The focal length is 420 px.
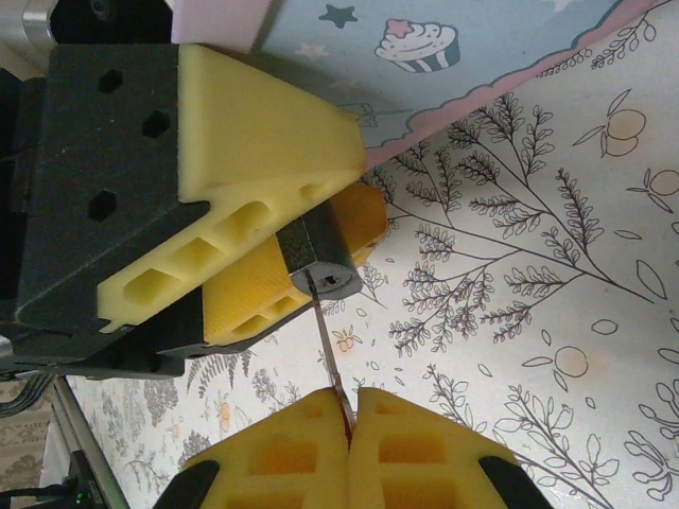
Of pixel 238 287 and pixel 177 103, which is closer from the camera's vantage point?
pixel 177 103

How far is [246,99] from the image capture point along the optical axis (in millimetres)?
78

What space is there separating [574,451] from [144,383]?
358 millimetres

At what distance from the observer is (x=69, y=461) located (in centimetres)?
53.9

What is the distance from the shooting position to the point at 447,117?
4.31 inches

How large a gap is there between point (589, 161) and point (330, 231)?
0.084 meters

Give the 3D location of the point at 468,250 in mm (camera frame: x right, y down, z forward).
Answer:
(45, -1, 149)

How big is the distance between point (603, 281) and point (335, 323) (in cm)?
11.3

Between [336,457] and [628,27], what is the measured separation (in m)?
0.139

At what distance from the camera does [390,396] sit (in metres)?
0.086

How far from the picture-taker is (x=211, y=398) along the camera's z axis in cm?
27.7

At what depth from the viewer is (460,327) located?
148 mm

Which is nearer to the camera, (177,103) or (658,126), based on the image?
(177,103)

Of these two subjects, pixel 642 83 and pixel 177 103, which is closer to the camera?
pixel 177 103

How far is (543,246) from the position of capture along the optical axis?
0.130 m

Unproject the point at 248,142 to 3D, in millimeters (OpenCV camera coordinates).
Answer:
(-17, -20, 75)

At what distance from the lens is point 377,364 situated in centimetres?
17.5

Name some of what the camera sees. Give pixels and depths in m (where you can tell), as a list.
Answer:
- padlock (319, 260): 0.089 m
- key (331, 355)
